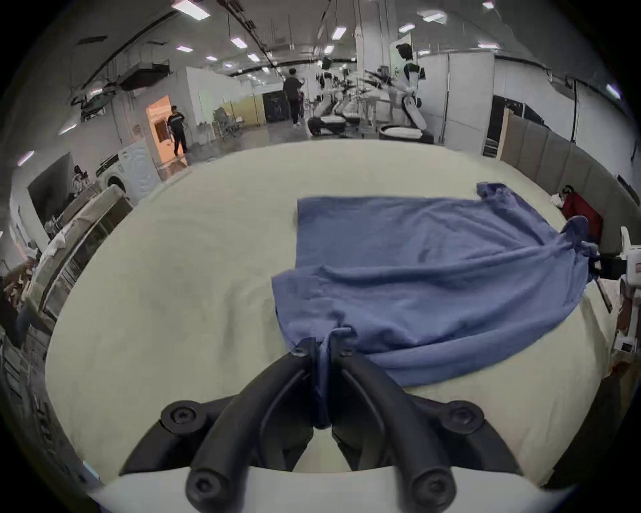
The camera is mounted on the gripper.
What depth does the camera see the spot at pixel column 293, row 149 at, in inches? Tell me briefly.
From the lens, the spot at pixel column 293, row 149 is about 26.9 inches away.

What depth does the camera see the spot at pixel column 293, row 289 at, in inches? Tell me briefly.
From the lens, the spot at pixel column 293, row 289 is about 7.4 inches away.

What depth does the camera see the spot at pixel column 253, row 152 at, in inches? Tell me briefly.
From the lens, the spot at pixel column 253, row 152 is about 28.9 inches away.

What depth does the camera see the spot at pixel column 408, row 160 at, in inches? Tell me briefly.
From the lens, the spot at pixel column 408, row 160 is about 21.1 inches away.

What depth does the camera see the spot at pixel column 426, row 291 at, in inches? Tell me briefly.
From the lens, the spot at pixel column 426, row 291 is about 6.6 inches away.

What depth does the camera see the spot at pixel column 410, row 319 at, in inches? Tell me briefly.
From the lens, the spot at pixel column 410, row 319 is about 5.7 inches away.

